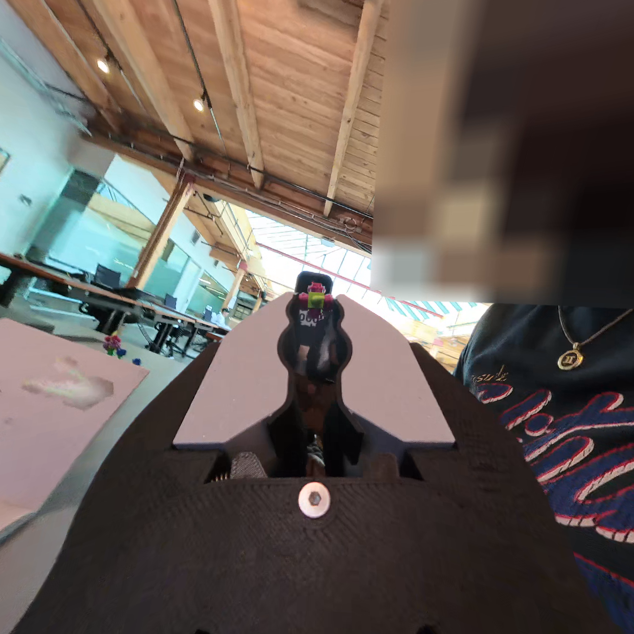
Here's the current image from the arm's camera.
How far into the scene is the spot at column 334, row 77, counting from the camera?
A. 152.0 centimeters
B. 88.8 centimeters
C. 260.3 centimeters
C
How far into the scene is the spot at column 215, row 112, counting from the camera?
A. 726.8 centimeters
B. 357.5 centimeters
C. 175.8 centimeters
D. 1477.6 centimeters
B
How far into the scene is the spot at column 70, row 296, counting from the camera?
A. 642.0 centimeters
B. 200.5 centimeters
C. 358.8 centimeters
B
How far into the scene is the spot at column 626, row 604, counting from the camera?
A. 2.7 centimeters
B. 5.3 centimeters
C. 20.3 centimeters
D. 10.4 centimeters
D
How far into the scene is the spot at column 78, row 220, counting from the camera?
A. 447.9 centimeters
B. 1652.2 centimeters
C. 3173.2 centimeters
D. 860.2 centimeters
A
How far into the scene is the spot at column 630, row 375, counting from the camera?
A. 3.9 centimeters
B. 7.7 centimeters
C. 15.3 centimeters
C
